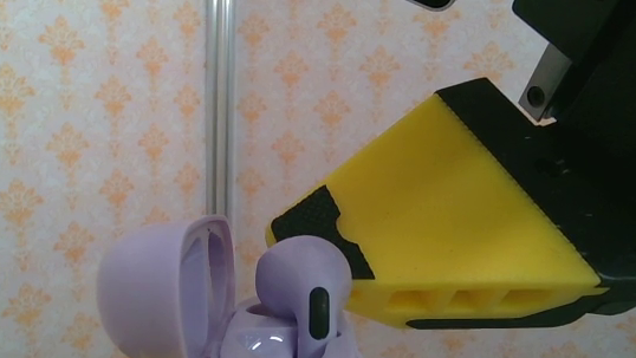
- Is it wrong to say that the lilac earbud near 302,272 sits right of the lid from the camera's point of view?
a) no b) yes
- a
- Suppose a robot drags the lid a little to the right. Relative to the image, is that away from the centre or toward the centre?
a) away from the centre b) toward the centre
- b
